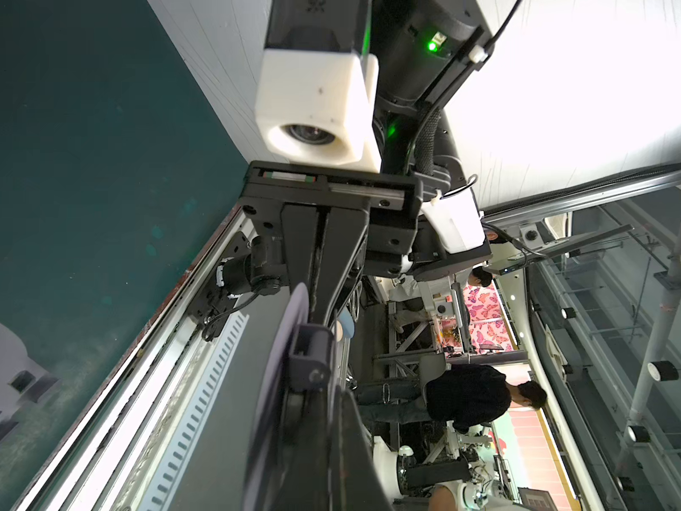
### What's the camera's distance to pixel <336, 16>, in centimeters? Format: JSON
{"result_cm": 7.6}

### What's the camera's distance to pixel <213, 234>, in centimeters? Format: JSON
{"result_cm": 51.6}

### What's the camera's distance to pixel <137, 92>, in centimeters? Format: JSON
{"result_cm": 43.0}

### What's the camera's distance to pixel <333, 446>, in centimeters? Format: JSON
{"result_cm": 7.5}

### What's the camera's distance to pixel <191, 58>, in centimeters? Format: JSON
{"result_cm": 55.7}

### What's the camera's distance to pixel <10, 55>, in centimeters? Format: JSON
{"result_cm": 29.5}

